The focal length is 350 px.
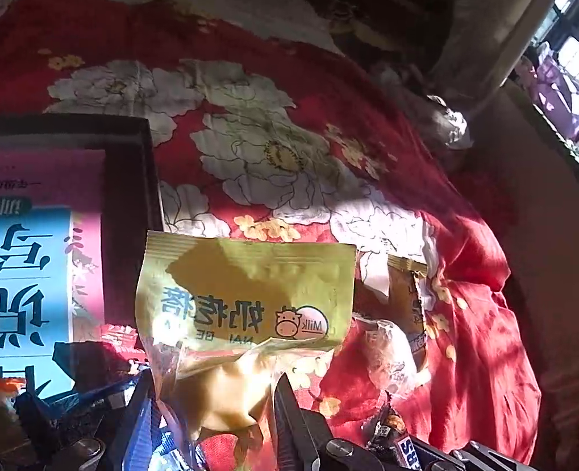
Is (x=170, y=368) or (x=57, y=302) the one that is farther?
(x=57, y=302)

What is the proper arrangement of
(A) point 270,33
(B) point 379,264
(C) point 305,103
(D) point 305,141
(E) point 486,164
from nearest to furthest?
(B) point 379,264 → (D) point 305,141 → (C) point 305,103 → (A) point 270,33 → (E) point 486,164

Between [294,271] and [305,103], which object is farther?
[305,103]

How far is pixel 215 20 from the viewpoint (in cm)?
50.7

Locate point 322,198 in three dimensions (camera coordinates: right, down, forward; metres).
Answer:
(0.031, -0.034, 0.321)

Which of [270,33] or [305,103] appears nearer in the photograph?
[305,103]

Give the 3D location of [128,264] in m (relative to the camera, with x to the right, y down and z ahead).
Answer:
(-0.101, 0.017, 0.204)

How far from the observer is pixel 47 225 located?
7.52 inches

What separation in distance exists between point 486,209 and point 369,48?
0.88 m

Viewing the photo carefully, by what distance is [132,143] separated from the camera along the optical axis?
257 mm

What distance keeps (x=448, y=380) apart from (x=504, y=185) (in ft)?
5.04

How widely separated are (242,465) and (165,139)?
271 mm

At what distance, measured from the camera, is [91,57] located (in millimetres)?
330

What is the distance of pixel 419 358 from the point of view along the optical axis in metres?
0.26

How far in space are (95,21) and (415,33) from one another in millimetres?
1605

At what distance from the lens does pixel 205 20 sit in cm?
49.2

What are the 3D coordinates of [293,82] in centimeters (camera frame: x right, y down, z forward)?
(1.4, -22.5, 48.4)

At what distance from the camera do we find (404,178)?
43.6 centimetres

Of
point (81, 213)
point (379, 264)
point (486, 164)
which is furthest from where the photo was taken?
point (486, 164)

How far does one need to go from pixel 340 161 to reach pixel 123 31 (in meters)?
0.35

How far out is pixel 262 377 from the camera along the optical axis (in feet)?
0.33

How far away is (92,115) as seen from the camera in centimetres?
23.3

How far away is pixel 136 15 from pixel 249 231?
46.3 cm
